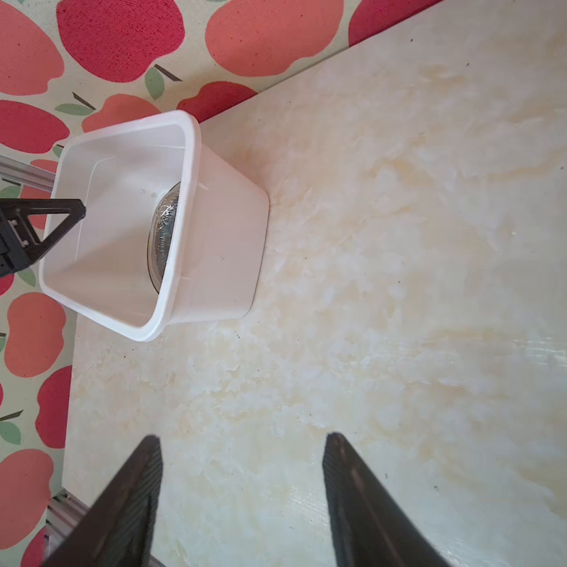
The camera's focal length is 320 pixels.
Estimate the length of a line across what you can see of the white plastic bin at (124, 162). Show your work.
Physical size ~ 22.7 cm
Edge pixels: (137, 340), (177, 110)
Apparent size = sqrt((177 - 137)**2 + (340 - 110)**2) = 233 px
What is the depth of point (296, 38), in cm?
42.7
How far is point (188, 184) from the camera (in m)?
0.308
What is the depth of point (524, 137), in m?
0.295
